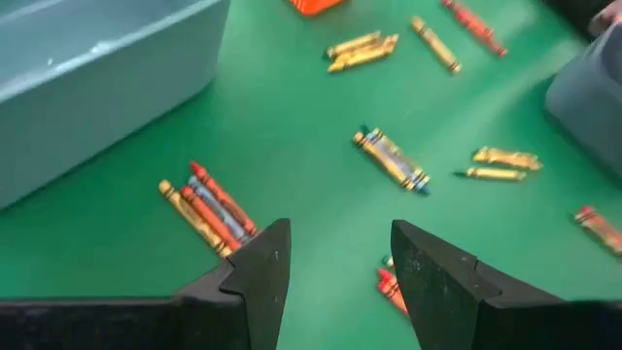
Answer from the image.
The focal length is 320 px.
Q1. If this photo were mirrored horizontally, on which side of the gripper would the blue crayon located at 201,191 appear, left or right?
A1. Right.

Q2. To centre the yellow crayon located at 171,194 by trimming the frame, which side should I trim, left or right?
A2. Right.

